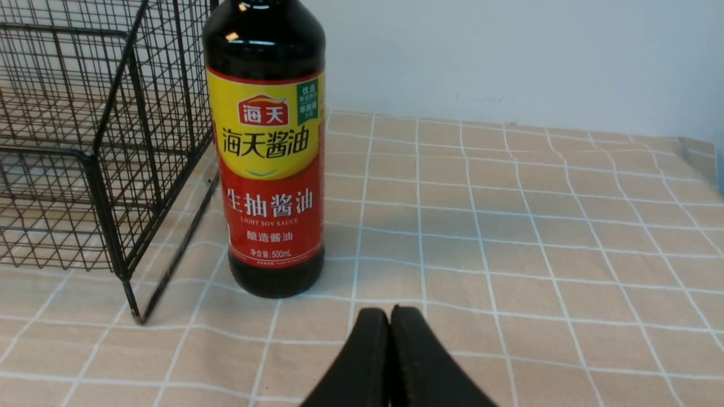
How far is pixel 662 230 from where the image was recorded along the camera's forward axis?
457mm

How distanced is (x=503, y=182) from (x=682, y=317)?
18.9 centimetres

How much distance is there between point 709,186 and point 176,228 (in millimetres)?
509

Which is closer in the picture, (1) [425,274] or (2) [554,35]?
(1) [425,274]

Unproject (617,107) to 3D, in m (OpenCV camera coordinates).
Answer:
(0.284, -0.112, 0.572)

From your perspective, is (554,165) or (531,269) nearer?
(531,269)

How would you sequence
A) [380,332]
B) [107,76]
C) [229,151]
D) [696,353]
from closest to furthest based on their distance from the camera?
[380,332] < [229,151] < [696,353] < [107,76]

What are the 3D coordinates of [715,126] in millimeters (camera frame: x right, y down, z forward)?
(399, -93, 579)

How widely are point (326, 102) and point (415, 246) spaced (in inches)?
9.79

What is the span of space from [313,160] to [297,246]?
6.3 centimetres

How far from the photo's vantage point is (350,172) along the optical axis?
0.495 meters

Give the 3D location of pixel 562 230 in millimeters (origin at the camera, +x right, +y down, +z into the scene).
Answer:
(174, 19, 447)

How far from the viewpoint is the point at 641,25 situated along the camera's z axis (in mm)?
518

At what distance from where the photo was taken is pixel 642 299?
38.6 cm

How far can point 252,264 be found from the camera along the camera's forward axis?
34.0 centimetres

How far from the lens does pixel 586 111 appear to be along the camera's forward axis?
0.577 metres

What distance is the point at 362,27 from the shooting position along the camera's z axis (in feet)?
1.766

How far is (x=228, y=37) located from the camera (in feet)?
0.826

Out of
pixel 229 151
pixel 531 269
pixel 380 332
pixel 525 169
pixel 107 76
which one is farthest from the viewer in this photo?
pixel 107 76

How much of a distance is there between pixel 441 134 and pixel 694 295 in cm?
28.2

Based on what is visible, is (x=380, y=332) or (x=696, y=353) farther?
(x=696, y=353)

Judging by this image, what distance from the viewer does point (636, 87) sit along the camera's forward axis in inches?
21.94

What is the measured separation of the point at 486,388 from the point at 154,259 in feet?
0.814
